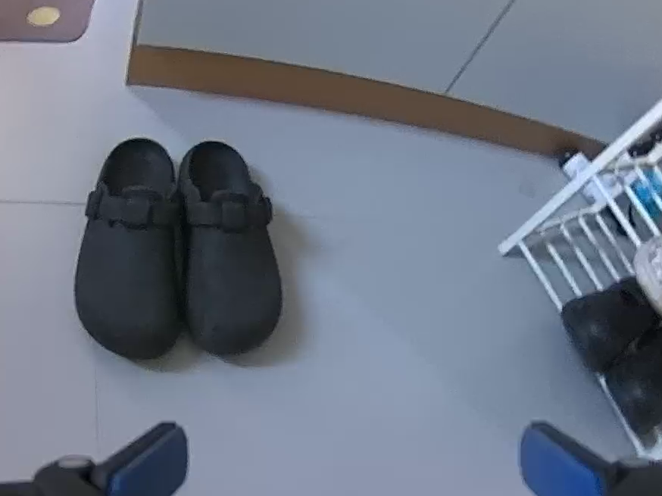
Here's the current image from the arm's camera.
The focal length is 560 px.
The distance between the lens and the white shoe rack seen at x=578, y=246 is 0.930 metres.
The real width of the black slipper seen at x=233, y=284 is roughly 0.098 metres.
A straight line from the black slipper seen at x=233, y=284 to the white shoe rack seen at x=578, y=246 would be 0.631 metres long.
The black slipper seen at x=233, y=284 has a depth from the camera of 0.592 metres.
